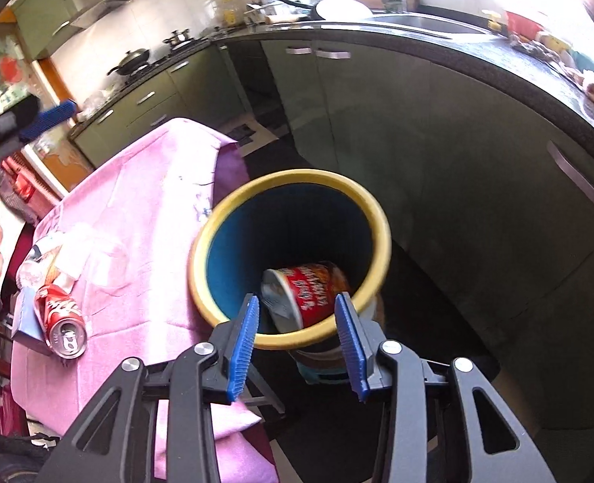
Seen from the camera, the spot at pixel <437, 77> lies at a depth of 12.4 inches.
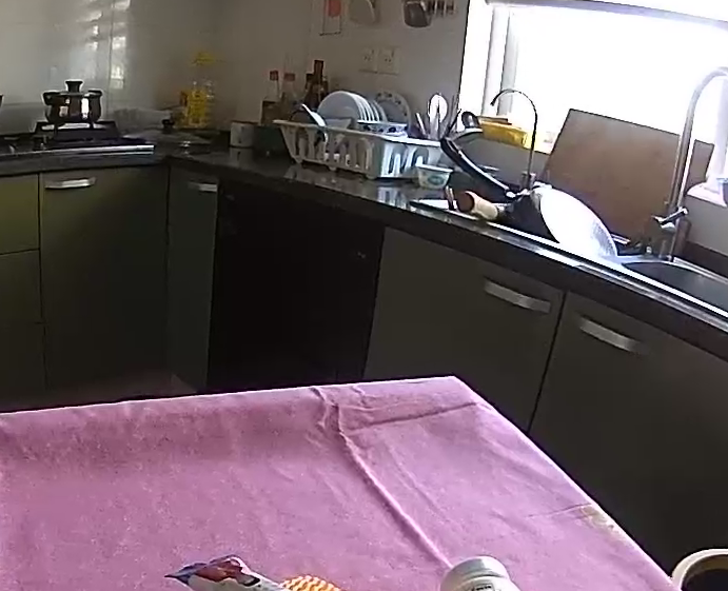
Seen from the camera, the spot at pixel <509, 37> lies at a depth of 68.1 inches.
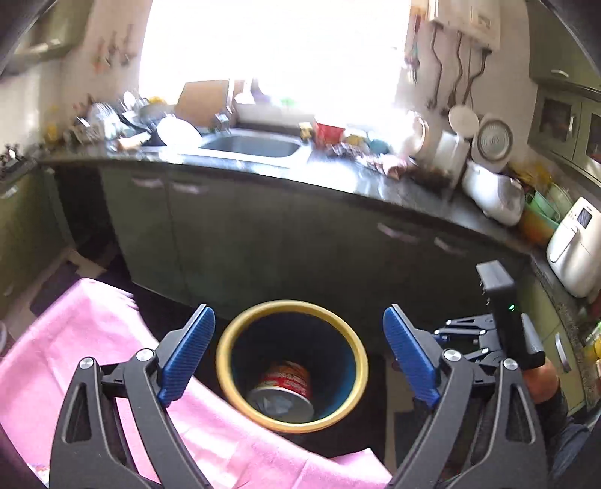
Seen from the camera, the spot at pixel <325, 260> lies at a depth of 27.3 inches.
